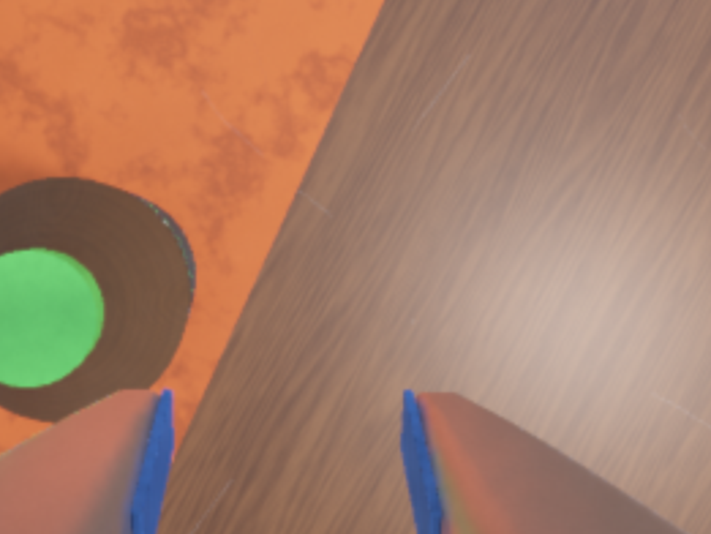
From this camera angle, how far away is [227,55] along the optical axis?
1.231 ft

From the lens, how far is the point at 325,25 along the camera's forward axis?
1.249 feet

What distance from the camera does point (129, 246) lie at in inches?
9.50

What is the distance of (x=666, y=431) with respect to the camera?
414 millimetres

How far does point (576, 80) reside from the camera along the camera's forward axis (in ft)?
1.314

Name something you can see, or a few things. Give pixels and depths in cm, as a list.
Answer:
- bottle (58,303): 20.4 cm

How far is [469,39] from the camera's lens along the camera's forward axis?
15.46 inches

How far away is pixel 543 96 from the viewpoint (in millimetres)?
399

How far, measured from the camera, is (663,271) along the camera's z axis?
1.346ft
